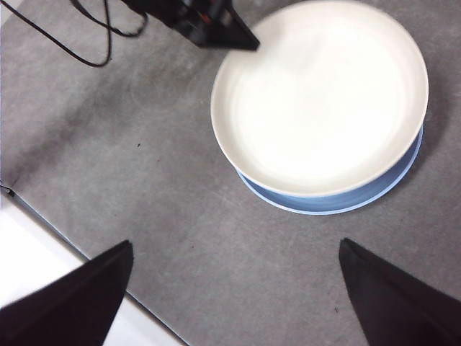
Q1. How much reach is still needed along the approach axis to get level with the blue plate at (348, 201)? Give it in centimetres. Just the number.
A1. 18.0

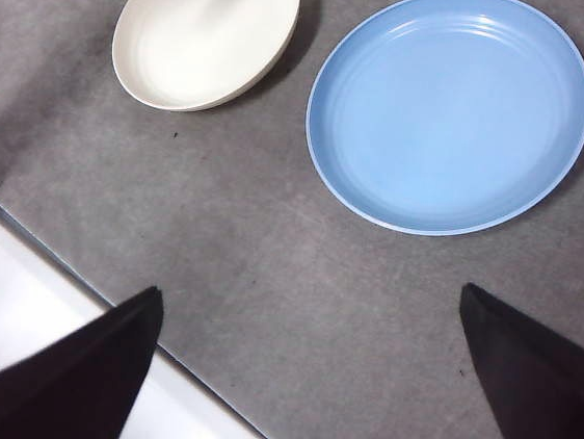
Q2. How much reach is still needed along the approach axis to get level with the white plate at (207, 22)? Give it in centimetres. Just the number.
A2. 39.6

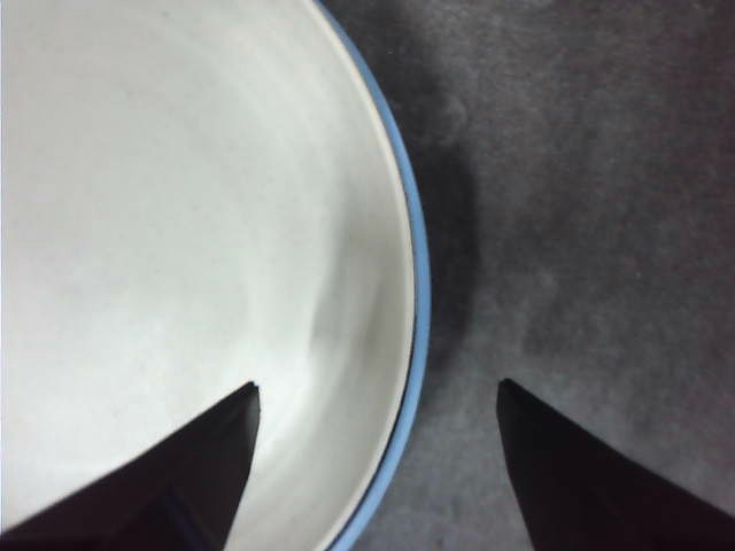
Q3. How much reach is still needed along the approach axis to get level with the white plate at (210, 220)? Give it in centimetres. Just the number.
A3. 4.2

